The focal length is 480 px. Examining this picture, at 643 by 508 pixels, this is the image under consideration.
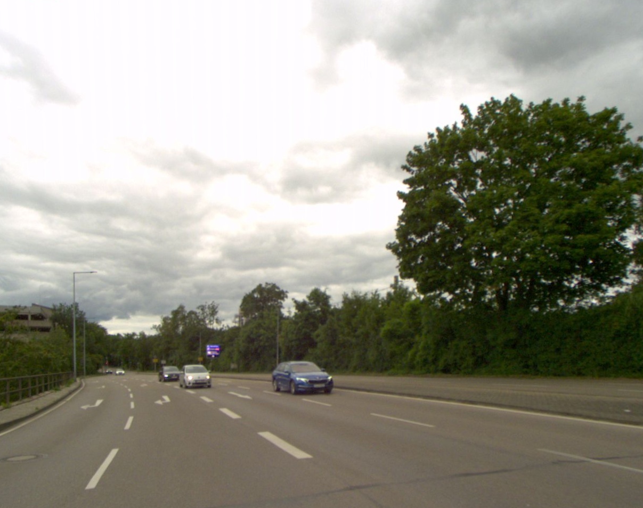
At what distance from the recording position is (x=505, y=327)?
29.3 meters

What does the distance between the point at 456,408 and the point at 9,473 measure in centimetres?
1184

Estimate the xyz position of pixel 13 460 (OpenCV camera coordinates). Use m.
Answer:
(-5.69, 3.73, 7.88)

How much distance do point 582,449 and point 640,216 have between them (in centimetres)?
1957

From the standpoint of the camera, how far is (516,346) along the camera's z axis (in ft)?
101

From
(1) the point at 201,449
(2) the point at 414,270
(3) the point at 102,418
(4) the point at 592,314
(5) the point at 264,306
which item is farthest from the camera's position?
(5) the point at 264,306

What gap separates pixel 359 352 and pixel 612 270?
72.0ft

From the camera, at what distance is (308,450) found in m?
8.17

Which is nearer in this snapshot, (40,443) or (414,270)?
(40,443)

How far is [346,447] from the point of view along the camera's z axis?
842 cm

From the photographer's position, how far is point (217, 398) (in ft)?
66.9

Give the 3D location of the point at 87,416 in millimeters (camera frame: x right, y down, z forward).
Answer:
(-8011, 5413, 15143)

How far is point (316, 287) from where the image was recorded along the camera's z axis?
187 ft

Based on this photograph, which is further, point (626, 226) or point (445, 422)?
point (626, 226)

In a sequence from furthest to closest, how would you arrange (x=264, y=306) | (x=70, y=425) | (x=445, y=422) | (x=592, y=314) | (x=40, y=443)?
(x=264, y=306) → (x=592, y=314) → (x=70, y=425) → (x=445, y=422) → (x=40, y=443)

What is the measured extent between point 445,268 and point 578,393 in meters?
12.5

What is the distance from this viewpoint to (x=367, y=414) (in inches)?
531

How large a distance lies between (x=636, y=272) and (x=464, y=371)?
36.8 ft

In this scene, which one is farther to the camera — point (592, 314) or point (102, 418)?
point (592, 314)

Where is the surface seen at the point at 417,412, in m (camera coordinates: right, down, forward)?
(2.72, 4.52, 13.51)

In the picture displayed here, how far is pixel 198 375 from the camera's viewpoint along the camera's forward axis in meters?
28.0

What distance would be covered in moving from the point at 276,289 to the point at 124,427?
60.4 meters

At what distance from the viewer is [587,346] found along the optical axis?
80.6 ft
